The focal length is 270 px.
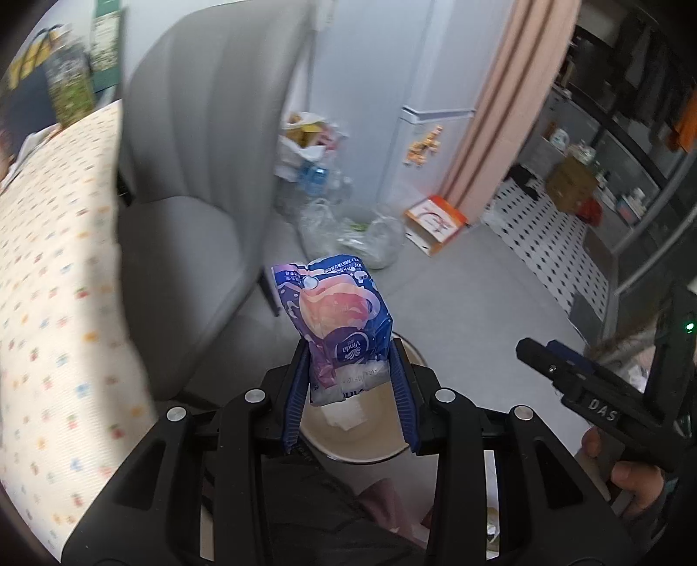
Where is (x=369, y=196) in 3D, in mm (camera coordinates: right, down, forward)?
(84, -324, 1019)

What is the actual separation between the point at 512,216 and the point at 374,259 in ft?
3.867

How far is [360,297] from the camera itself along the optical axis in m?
0.132

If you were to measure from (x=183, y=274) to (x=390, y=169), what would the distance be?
0.729m

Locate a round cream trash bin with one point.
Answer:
(370,449)

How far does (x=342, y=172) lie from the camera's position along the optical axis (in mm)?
1042

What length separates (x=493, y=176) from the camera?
3.281 feet

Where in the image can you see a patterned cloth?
(52,305)

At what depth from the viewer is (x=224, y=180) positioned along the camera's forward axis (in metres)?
0.475

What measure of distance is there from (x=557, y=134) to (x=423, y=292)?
2.296m

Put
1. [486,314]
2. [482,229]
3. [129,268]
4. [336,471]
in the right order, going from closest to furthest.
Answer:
[129,268] → [336,471] → [486,314] → [482,229]

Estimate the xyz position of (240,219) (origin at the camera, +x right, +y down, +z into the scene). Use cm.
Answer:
(-19.7, -10.8, 45.2)

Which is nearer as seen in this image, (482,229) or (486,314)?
(486,314)

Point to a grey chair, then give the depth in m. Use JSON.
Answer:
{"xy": [196, 174], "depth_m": 0.506}

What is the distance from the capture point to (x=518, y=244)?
4.346 ft

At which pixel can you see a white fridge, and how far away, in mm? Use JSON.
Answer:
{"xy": [427, 144], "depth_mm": 813}

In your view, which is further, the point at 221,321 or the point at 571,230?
the point at 571,230

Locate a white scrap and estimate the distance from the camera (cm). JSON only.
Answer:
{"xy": [346, 416], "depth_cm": 57.6}

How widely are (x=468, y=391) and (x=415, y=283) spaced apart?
18.62 inches

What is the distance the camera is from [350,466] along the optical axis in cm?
65.8

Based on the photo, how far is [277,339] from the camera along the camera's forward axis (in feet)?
2.771

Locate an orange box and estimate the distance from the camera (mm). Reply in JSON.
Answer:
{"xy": [436, 222], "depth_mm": 1112}

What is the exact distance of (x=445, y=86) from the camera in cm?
63.1
